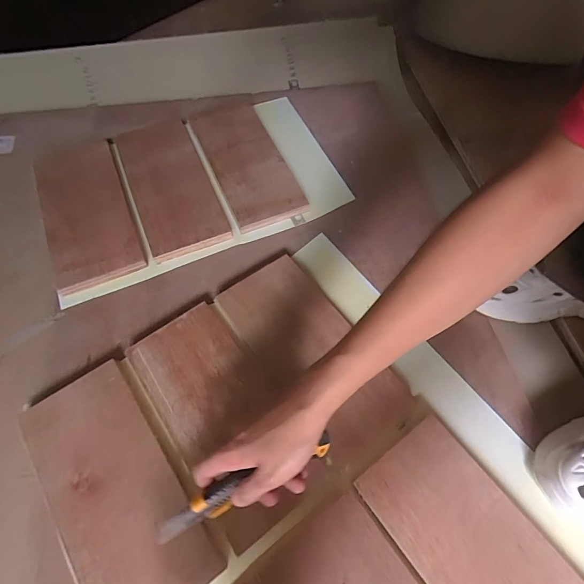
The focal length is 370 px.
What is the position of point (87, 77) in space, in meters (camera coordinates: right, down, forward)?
(-0.389, -0.408, 0.705)

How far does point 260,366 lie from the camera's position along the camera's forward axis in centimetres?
44.7

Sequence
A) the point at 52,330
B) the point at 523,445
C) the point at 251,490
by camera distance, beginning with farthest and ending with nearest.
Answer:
the point at 52,330, the point at 523,445, the point at 251,490

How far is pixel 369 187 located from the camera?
0.638 meters

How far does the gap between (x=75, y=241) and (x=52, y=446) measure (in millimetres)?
274

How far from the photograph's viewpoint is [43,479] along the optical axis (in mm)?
391

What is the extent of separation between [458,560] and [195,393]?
31.7cm

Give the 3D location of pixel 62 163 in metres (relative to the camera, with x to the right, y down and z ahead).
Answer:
(-0.371, -0.208, 0.599)

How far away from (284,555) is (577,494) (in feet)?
0.956

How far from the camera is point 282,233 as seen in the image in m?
0.570

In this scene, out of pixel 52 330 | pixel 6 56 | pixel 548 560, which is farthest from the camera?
pixel 6 56

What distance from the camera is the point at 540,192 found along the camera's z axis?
24.7 centimetres

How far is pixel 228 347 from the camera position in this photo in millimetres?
459

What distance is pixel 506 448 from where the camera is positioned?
42.4 cm

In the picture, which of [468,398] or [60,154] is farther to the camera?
[60,154]

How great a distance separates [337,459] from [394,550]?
96 mm

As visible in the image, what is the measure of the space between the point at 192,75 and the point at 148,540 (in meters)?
0.864

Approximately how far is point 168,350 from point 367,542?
0.301 m

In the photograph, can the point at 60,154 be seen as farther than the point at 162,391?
Yes

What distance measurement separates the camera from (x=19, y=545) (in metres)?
0.386

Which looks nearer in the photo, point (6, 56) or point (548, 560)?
point (548, 560)

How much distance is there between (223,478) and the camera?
13.35 inches

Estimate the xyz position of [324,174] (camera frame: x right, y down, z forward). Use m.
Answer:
(0.054, -0.194, 0.610)
